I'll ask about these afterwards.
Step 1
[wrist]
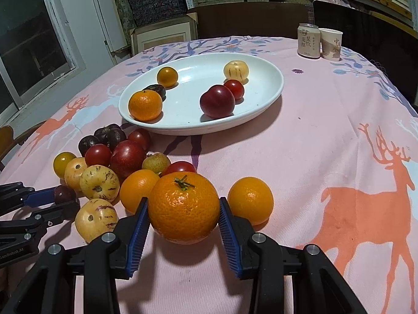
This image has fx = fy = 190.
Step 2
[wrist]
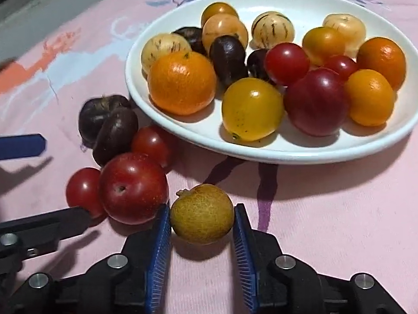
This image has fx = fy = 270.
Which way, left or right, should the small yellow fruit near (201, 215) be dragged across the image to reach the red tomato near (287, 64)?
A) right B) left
A

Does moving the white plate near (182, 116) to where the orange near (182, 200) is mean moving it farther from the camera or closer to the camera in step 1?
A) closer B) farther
A

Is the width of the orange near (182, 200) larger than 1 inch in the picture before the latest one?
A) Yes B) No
A

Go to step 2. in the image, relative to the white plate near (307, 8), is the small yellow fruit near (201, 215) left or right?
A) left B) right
A

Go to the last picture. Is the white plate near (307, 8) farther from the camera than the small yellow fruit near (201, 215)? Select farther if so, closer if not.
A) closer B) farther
B

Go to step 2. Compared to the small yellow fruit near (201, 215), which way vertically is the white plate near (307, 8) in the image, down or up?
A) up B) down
A

